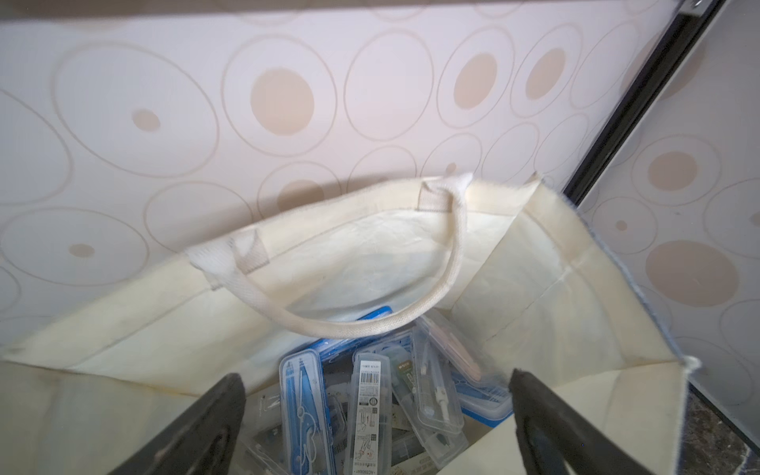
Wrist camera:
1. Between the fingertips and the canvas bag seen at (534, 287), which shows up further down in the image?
The fingertips
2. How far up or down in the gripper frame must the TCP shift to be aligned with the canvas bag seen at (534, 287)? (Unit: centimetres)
Down: 6.8 centimeters
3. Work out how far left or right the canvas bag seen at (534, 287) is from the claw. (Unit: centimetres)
Right: 15.2 centimeters
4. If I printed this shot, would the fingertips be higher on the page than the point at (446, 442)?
Yes
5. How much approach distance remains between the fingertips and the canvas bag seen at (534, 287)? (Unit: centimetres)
Approximately 14.4 centimeters
